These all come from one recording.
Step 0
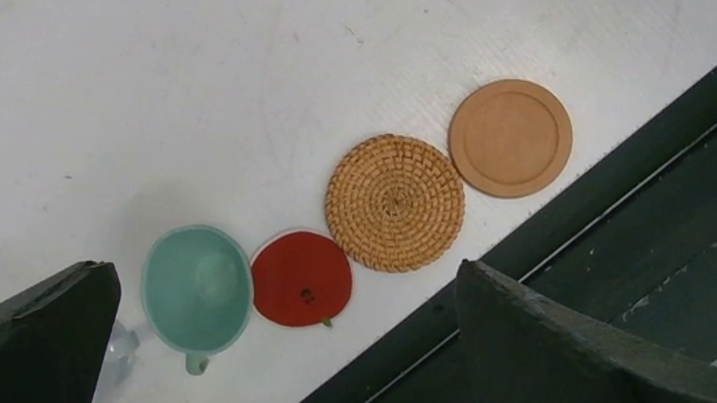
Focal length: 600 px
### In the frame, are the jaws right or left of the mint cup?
right

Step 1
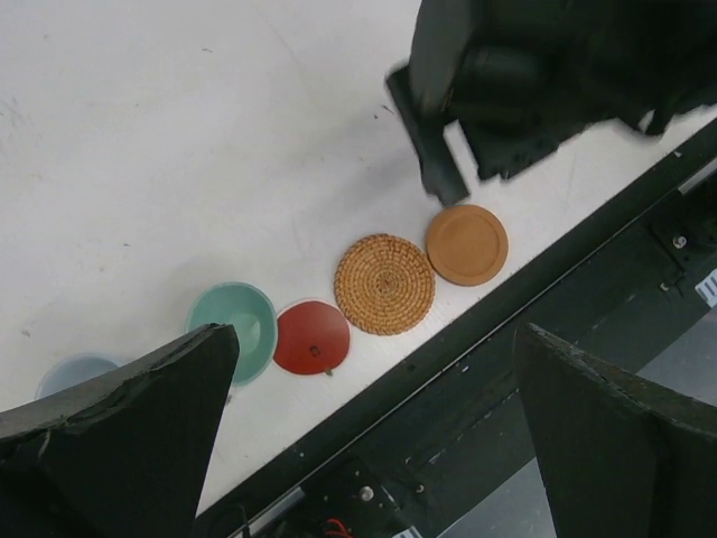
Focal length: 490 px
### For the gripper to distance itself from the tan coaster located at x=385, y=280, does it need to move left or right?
left

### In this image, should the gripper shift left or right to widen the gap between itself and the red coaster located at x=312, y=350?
right

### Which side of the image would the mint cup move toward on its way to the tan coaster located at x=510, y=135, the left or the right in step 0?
right

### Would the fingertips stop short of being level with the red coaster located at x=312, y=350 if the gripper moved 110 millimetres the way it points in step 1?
yes

